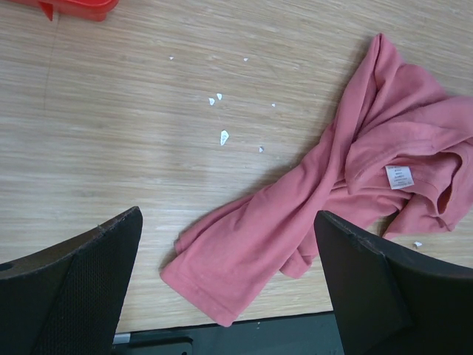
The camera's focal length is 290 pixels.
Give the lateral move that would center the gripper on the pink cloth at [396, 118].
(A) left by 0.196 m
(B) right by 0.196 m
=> B
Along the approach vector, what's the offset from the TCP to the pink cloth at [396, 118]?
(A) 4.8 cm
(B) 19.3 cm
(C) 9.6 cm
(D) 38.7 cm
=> B
